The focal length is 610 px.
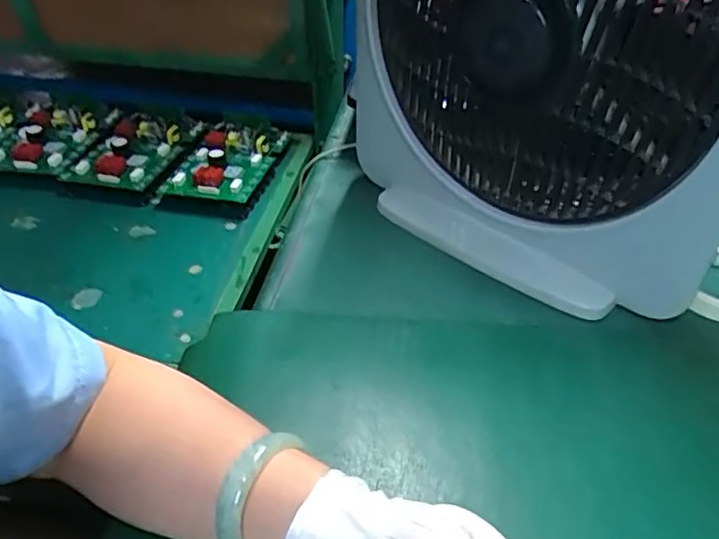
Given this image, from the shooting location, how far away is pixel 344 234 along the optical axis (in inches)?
24.16

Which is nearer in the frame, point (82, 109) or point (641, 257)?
point (641, 257)

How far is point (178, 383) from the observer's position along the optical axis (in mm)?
389

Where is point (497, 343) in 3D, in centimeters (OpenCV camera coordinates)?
(11.4, 6.1, 49.0)

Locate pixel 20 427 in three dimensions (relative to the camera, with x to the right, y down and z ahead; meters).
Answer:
(-0.176, 0.082, 0.328)

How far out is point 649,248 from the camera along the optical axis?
479mm

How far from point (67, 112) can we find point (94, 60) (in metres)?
0.123

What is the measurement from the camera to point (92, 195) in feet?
2.710

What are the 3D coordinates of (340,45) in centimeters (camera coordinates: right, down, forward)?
(-2.6, -31.7, 85.9)

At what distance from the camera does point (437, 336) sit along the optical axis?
1.626 feet

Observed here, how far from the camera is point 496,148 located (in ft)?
1.702

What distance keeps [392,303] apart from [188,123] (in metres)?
0.578

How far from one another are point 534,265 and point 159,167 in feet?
1.815

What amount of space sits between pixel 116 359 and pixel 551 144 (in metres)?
0.375

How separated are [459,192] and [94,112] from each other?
2.168ft

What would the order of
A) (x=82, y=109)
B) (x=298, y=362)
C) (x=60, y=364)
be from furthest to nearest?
(x=82, y=109)
(x=298, y=362)
(x=60, y=364)

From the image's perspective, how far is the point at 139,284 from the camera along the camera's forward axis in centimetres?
72.2

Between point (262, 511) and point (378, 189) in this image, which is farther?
point (378, 189)

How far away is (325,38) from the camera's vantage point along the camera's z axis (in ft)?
2.732

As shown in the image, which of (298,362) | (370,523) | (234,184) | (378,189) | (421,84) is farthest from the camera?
(234,184)

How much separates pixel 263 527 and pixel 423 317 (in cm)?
24.1

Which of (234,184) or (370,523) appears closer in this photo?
(370,523)

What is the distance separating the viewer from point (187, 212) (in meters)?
0.824
